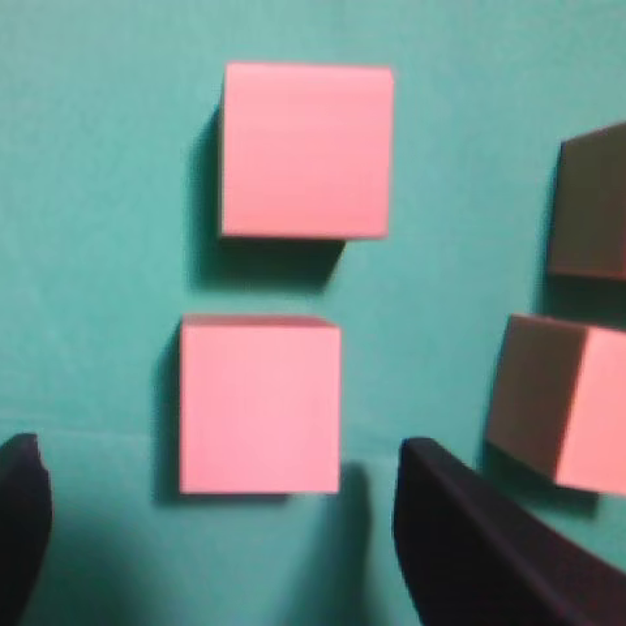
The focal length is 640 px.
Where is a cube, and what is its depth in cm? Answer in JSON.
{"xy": [261, 404], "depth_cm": 11.8}
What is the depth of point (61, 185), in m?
0.14
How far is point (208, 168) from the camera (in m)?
0.14
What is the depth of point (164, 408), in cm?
14.7
